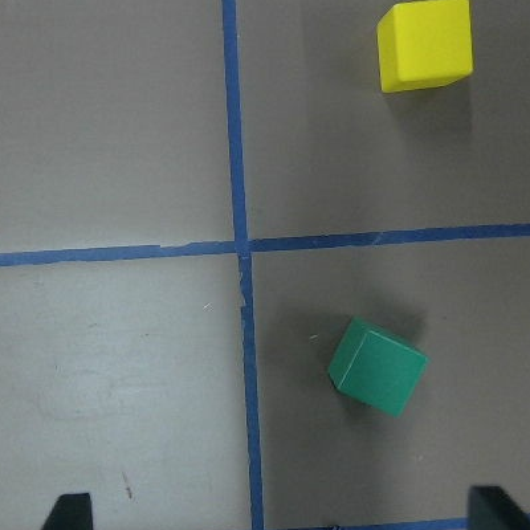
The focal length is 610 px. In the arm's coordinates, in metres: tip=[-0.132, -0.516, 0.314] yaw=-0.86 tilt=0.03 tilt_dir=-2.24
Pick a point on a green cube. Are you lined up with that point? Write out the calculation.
Green cube: at (375, 367)
Where the gripper would land: (240, 300)
Gap right in the image ≈ 0.093 m
Gap up in the image ≈ -0.042 m
Image right, in the arm's axes = (cos(yaw), sin(yaw)) = (cos(-0.86), sin(-0.86)) = (0.652, -0.758)
Image up, in the arm's axes = (-sin(yaw), cos(yaw)) = (0.758, 0.652)
Move = gap right × image right + gap up × image up = 0.093 × (0.652, -0.758) + (-0.042) × (0.758, 0.652) = (0.029, -0.098) m
Target = tip + move = (-0.132, -0.516) + (0.029, -0.098) = (-0.103, -0.614) m
Length of the move = √(0.029² + (-0.098)²) = 0.102 m
Lined up (within 0.02 m)? 0.102 ≥ 0.02, so no
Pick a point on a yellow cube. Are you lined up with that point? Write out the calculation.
Yellow cube: at (423, 35)
Where the gripper would land: (240, 300)
Gap right in the image ≈ 0.121 m
Gap up in the image ≈ 0.183 m
Image right, in the arm's axes = (cos(yaw), sin(yaw)) = (cos(-0.86), sin(-0.86)) = (0.652, -0.758)
Image up, in the arm's axes = (-sin(yaw), cos(yaw)) = (0.758, 0.652)
Move = gap right × image right + gap up × image up = 0.121 × (0.652, -0.758) + 0.183 × (0.758, 0.652) = (0.218, 0.028) m
Target = tip + move = (-0.132, -0.516) + (0.218, 0.028) = (0.086, -0.488) m
Length of the move = √(0.218² + 0.028²) = 0.220 m
Lined up (within 0.02 m)? 0.220 ≥ 0.02, so no
